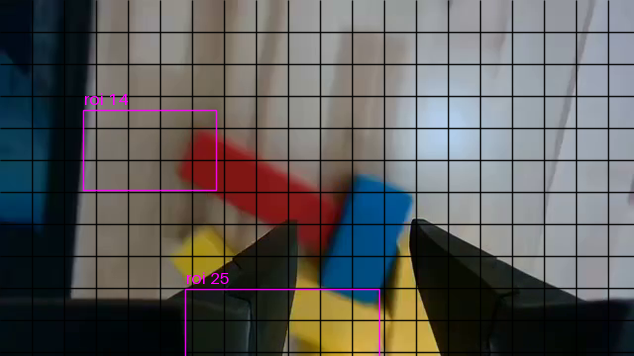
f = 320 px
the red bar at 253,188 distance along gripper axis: 6 cm
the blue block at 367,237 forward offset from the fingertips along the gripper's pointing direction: 4 cm
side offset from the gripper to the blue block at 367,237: 1 cm right
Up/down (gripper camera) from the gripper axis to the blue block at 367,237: down
